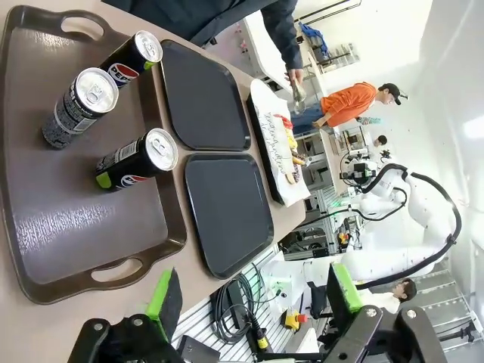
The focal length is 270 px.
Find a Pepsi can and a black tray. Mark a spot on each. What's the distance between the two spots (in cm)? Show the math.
Pepsi can: pixel (141, 52), depth ≈ 30.3 cm
Black tray: pixel (231, 211), depth ≈ 62.6 cm
Offset in the image plane ≈ 24.9 cm
Depth offset = 62.6 − 30.3 = 32.3 cm
Straight-line distance = √(offset in the image plane² + depth offset²) = √(24.9² + 32.3²) = 40.8 cm
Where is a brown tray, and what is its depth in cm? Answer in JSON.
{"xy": [71, 230], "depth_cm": 29.4}
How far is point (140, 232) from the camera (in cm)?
39.2
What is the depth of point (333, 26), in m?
3.630
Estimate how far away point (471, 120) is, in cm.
243.5
